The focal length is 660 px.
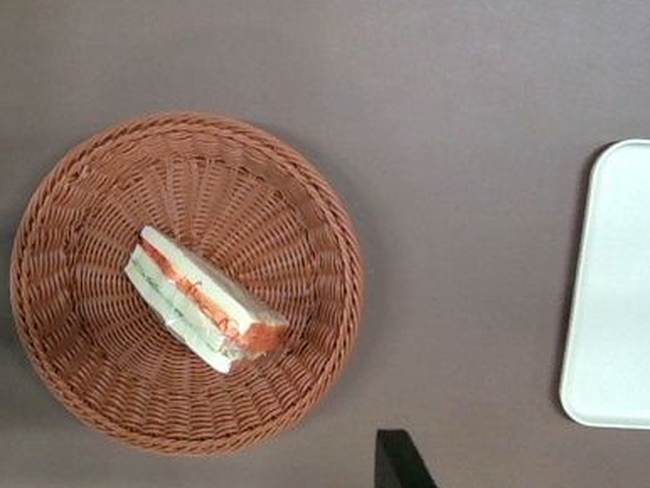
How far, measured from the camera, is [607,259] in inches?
23.83

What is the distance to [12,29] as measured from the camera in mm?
536

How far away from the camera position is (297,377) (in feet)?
1.892

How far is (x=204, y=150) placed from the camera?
1.781 feet

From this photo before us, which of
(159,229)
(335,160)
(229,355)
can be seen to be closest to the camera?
(229,355)

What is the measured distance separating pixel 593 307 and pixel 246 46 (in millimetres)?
389

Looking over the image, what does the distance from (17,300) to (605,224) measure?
51.1 centimetres

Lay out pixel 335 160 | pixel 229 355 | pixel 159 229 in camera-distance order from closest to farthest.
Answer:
pixel 229 355 → pixel 159 229 → pixel 335 160

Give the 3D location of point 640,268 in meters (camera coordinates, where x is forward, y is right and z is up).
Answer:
(0.609, 0.281, -0.021)

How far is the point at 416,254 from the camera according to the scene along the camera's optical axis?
23.55 inches

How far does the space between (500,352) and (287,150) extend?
278 mm

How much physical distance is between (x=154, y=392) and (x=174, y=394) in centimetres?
1.8

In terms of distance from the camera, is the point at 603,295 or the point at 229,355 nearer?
the point at 229,355

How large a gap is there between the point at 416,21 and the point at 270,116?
0.485 feet

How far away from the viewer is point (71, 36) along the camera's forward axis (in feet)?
1.772

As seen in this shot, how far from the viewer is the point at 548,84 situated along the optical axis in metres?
0.572

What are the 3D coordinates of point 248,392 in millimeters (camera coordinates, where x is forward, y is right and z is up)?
(589, -70, -134)

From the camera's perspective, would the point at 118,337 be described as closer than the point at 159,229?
No

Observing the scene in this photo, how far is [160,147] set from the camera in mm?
532

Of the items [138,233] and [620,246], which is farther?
[620,246]

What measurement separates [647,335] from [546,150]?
7.77 inches

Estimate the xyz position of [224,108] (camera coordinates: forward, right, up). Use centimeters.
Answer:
(56.1, -8.8, 11.8)

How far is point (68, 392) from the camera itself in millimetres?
542
